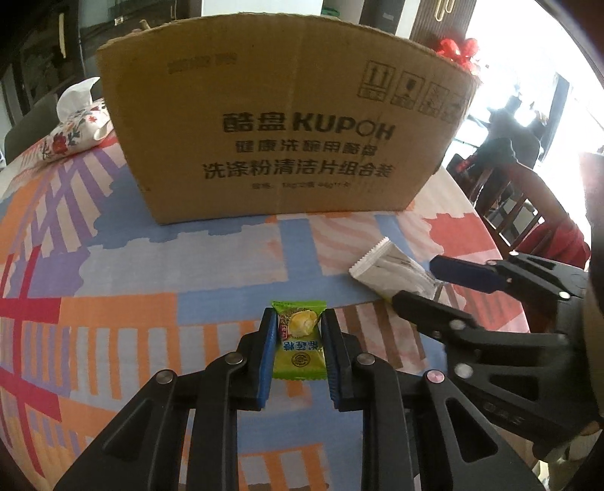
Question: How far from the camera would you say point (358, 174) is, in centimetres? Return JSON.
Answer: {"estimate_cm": 15.7}

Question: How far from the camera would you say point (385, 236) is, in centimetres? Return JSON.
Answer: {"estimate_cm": 19.2}

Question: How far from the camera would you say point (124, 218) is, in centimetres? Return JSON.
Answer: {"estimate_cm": 16.8}

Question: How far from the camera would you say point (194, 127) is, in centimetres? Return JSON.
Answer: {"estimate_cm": 10.1}

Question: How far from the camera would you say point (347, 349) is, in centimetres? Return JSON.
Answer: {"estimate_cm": 8.8}

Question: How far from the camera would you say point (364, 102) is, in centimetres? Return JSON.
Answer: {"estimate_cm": 10.4}

